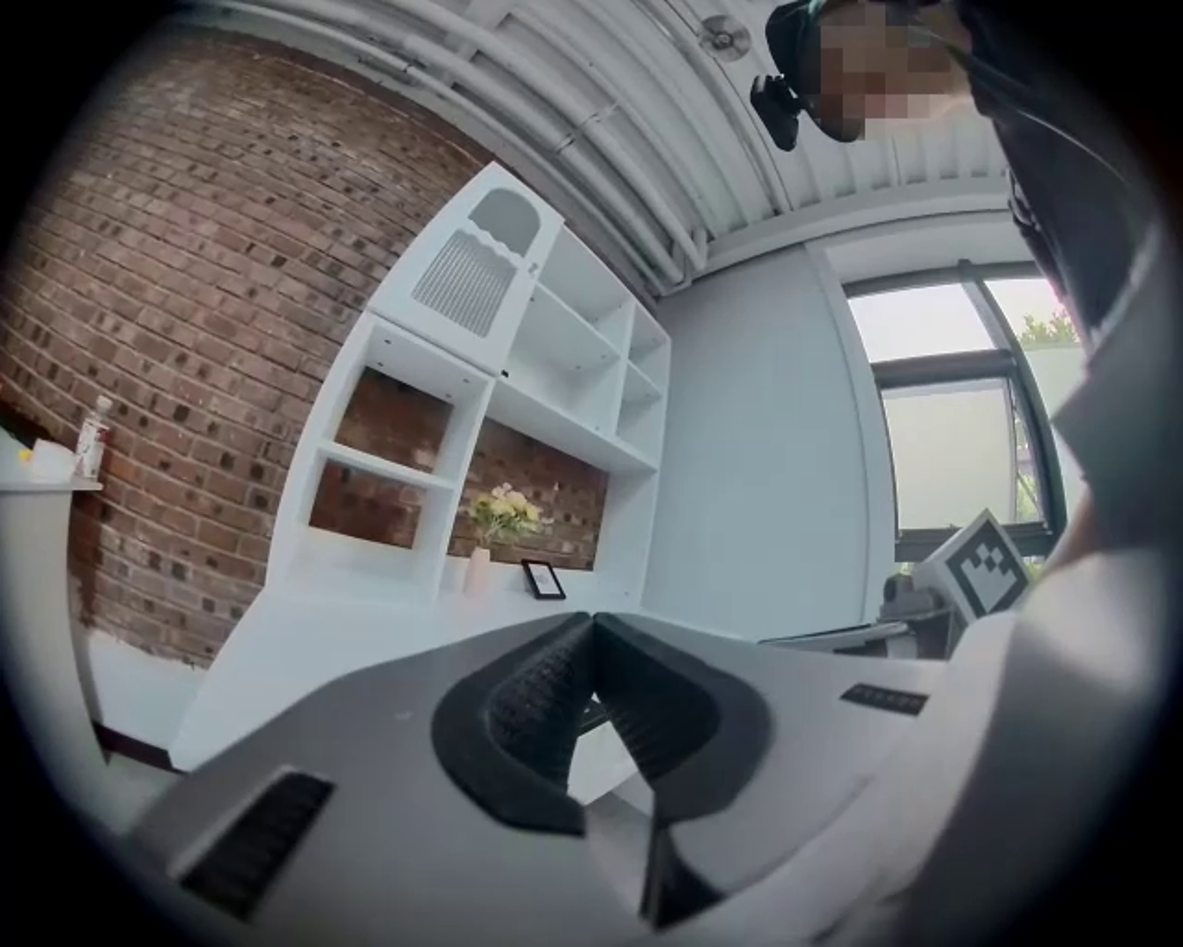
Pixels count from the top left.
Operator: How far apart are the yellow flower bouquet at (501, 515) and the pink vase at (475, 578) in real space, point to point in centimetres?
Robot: 17.3
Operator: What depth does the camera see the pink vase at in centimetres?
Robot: 64.5
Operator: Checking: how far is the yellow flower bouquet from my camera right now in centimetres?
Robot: 70.5
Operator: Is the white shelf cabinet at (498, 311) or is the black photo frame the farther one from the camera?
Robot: black photo frame
